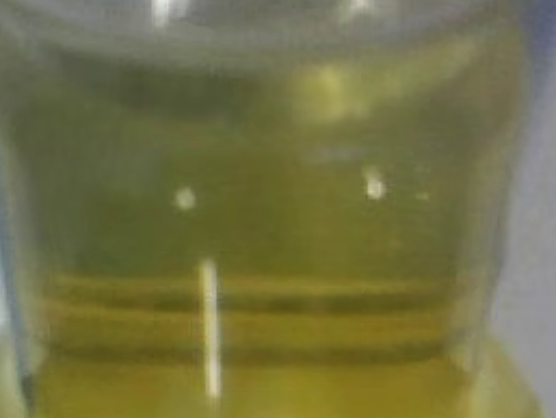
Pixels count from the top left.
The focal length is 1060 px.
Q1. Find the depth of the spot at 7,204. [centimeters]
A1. 12.9 cm

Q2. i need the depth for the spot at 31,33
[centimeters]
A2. 11.5 cm

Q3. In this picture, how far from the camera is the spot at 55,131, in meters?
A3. 0.123 m

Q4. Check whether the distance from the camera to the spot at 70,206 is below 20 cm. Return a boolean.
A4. True

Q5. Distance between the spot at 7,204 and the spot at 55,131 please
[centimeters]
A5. 1.3 cm

